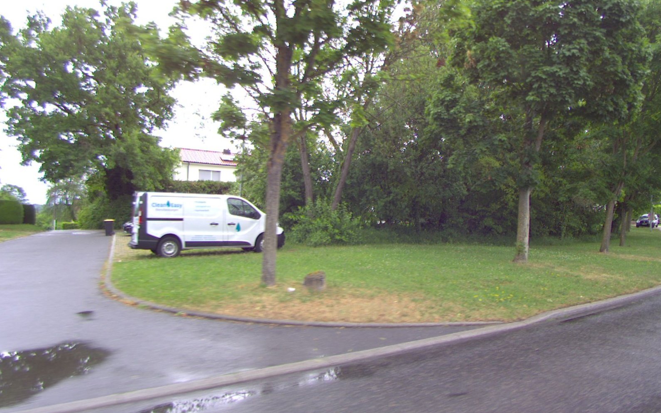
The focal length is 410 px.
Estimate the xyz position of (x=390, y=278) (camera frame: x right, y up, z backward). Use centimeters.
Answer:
(125, -143, -837)

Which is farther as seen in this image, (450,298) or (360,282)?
(360,282)

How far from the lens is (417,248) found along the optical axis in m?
13.1

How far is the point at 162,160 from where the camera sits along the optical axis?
107 feet

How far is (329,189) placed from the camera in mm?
17851

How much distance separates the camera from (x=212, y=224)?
1304 centimetres

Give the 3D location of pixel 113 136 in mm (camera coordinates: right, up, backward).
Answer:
(-18246, 5603, -34744)

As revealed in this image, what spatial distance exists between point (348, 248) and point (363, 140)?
489 cm

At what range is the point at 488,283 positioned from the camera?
838 centimetres

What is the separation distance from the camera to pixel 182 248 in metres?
14.2

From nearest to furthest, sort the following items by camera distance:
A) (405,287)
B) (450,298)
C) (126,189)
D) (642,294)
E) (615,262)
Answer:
(450,298) < (405,287) < (642,294) < (615,262) < (126,189)

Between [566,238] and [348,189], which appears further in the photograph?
[566,238]

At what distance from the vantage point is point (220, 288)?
23.6 feet

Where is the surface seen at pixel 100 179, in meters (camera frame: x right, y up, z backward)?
(-22.58, 2.51, -40.48)

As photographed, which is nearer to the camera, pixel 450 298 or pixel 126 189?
pixel 450 298

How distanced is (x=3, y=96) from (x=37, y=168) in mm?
5448

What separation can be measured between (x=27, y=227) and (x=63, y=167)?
15.7 feet

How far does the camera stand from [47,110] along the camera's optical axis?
35.8 m

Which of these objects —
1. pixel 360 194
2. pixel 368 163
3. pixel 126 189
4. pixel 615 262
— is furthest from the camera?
pixel 126 189

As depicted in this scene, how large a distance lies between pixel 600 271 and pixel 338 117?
8020 mm

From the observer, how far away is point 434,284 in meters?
8.02

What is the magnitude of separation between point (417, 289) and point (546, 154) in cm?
1576

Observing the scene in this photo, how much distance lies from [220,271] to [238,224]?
4.66 meters
